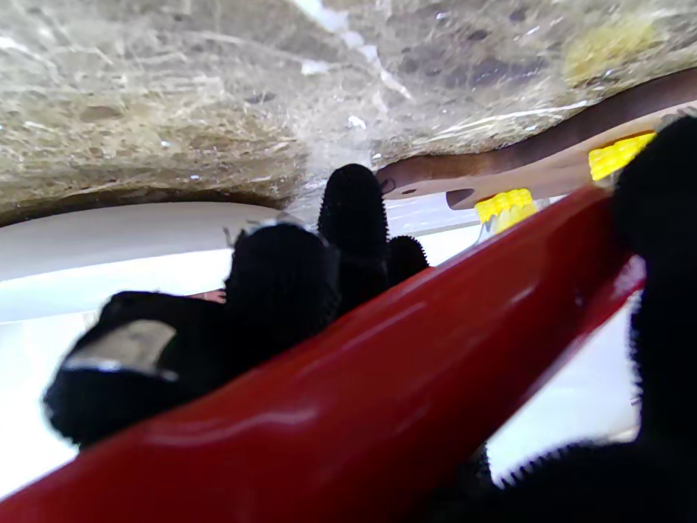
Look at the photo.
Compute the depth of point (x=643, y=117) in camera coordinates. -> Looks like 18.6 cm.
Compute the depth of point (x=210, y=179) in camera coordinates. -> Looks like 19.1 cm.
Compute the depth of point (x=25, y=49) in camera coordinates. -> Looks like 8.7 cm.
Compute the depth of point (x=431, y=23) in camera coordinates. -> Looks like 10.8 cm.
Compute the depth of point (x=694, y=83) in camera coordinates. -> Looks like 17.5 cm.
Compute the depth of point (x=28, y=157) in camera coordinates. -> Looks like 13.4 cm.
